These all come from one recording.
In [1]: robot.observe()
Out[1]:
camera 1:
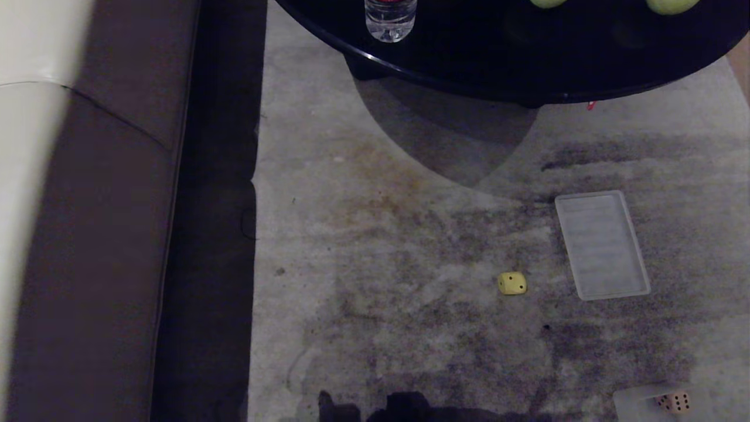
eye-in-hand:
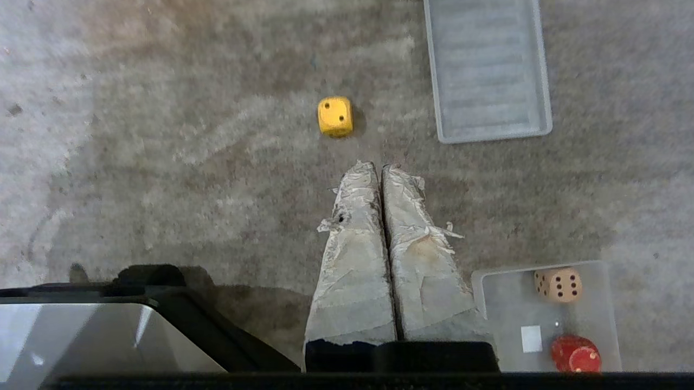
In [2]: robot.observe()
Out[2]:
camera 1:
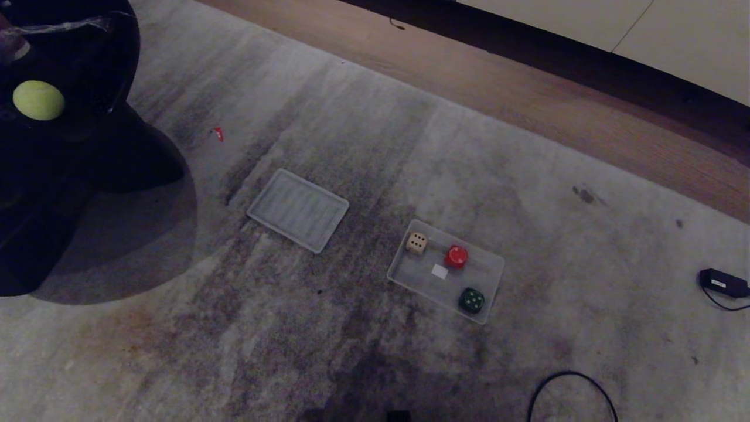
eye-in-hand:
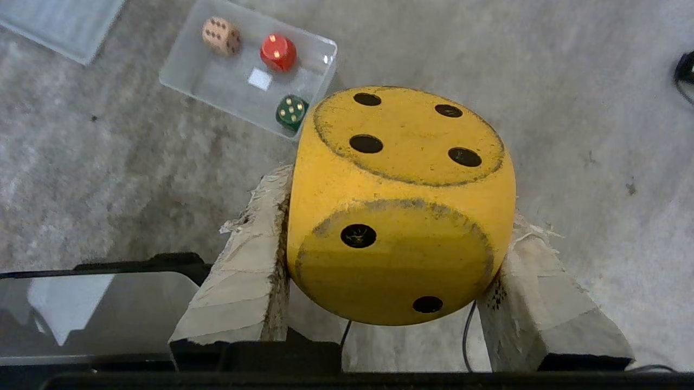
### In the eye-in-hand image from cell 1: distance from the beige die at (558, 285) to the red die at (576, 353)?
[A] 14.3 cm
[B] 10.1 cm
[B] 10.1 cm

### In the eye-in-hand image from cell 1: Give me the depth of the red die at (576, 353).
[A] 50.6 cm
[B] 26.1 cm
[A] 50.6 cm

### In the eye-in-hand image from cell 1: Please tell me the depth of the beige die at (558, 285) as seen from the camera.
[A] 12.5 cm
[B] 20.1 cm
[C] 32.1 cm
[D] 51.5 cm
[D] 51.5 cm

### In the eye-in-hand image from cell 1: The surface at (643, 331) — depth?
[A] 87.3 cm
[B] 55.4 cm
[B] 55.4 cm

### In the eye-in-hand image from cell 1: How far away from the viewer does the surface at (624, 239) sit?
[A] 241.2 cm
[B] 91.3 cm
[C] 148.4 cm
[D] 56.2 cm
[D] 56.2 cm

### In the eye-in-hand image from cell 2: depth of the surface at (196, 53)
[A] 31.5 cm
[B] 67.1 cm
[B] 67.1 cm

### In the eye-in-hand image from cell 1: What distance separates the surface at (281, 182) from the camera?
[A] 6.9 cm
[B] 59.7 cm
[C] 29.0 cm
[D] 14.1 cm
[B] 59.7 cm

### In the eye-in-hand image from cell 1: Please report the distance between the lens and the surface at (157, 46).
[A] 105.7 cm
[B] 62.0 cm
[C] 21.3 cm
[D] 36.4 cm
[B] 62.0 cm

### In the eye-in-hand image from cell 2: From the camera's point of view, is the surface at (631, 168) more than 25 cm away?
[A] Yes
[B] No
[A] Yes

